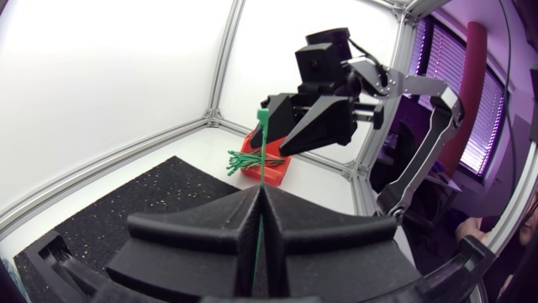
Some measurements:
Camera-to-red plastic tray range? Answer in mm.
528 millimeters
